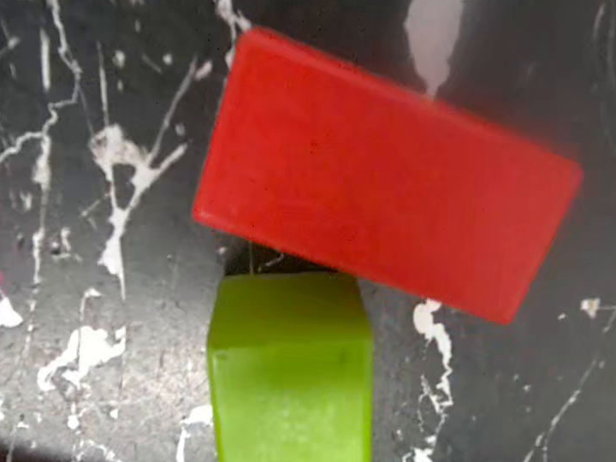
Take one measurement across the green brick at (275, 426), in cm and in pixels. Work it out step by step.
Physical size: about 2.9 cm
Edges: (215, 426), (372, 426)
Size in the image = 372 - 215 = 157 px
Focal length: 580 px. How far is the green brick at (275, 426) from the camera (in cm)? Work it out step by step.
Distance = focal length * physical size / size in the image = 580 * 2.9 / 157 = 10.7 cm
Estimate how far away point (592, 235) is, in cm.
13.0
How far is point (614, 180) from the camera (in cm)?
12.5
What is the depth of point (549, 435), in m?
0.15
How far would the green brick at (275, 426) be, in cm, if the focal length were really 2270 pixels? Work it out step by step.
Distance = focal length * physical size / size in the image = 2270 * 2.9 / 157 = 41.9 cm
